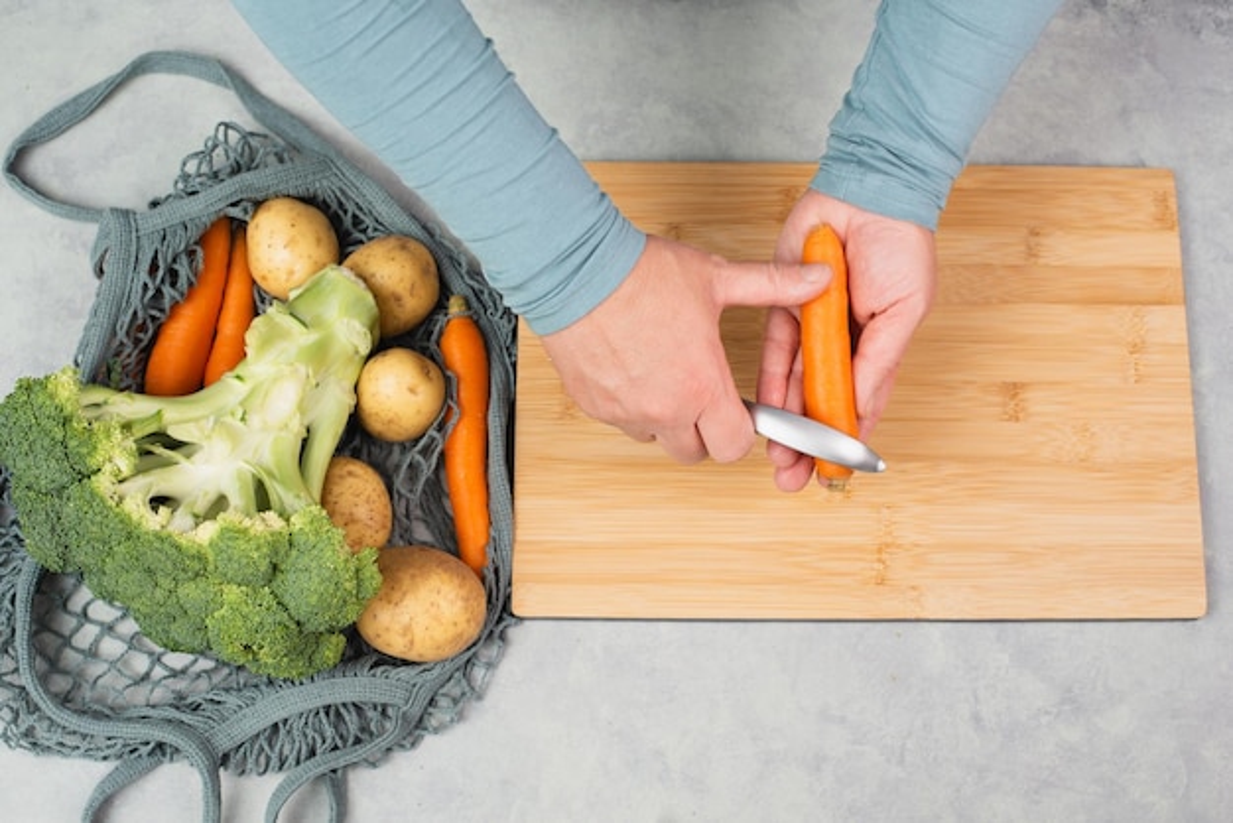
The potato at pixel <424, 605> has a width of 0.2 feet.
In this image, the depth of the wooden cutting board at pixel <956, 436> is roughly 4.0 feet.
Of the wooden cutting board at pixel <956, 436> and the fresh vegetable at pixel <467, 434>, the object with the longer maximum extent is the wooden cutting board.
